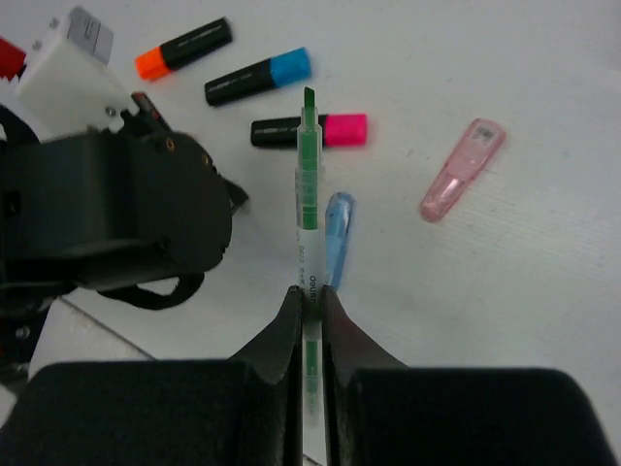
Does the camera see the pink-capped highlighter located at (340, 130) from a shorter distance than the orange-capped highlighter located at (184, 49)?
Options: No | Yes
Yes
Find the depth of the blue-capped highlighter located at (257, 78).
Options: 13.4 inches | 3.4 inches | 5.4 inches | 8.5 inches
13.4 inches
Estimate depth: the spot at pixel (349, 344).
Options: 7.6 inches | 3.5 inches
3.5 inches
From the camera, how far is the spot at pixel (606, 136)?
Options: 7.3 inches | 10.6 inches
10.6 inches
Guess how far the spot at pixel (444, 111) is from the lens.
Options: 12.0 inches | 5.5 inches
12.0 inches
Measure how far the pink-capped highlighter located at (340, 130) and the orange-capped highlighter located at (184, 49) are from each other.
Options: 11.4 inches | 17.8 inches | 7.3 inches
7.3 inches
